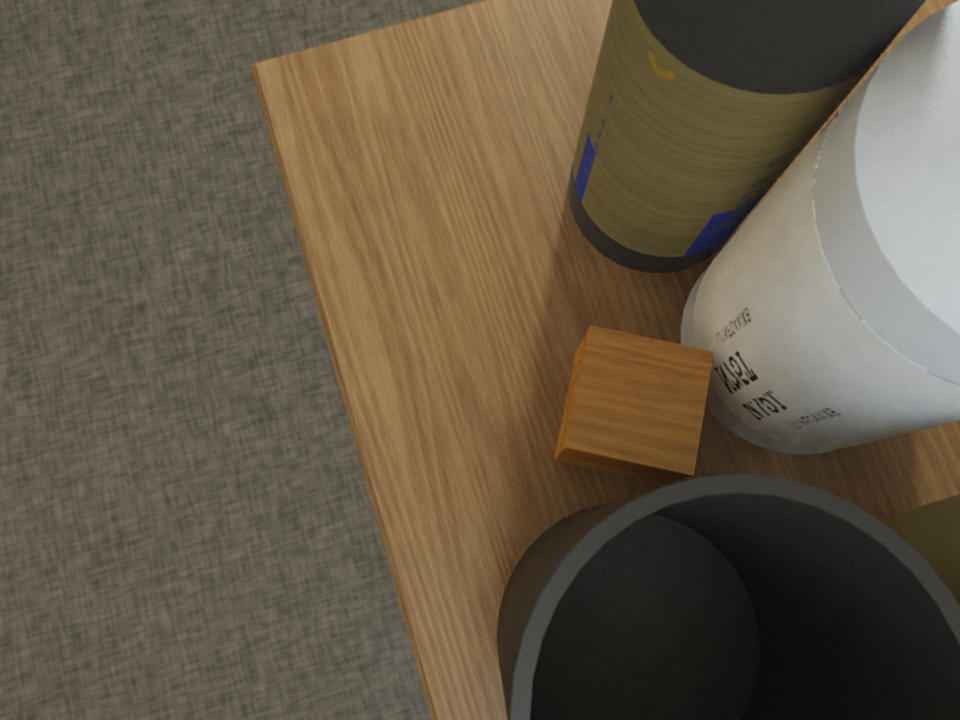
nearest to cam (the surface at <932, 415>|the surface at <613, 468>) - the surface at <932, 415>
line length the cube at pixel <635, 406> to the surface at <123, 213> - 104.5 cm
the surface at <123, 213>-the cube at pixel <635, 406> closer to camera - the cube at pixel <635, 406>
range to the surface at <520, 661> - 12.5 cm
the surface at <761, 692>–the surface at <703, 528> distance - 4.5 cm
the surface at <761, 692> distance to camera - 21.3 cm
